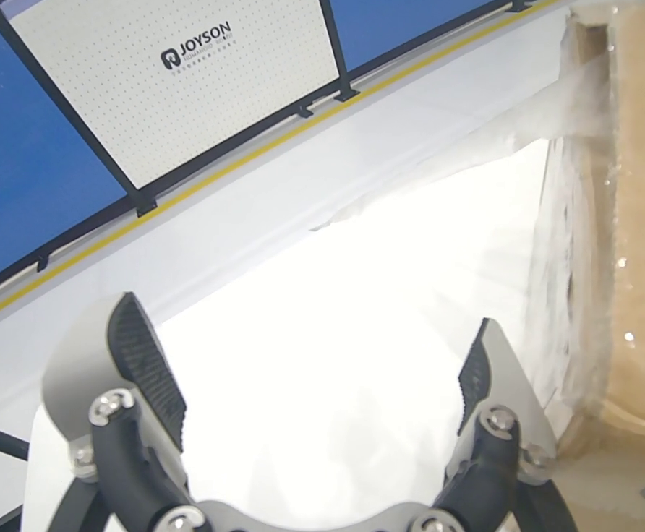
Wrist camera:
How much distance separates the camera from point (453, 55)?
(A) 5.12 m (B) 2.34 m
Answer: (B)
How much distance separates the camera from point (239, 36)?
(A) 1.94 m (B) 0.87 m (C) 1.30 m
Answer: (A)
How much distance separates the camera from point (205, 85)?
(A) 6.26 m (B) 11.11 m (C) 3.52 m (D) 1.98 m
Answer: (D)
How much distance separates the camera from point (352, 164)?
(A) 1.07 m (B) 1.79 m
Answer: (B)
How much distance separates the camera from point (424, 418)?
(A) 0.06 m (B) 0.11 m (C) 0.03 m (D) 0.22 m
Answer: (D)
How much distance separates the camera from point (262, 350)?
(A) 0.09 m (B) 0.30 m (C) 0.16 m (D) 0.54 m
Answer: (B)
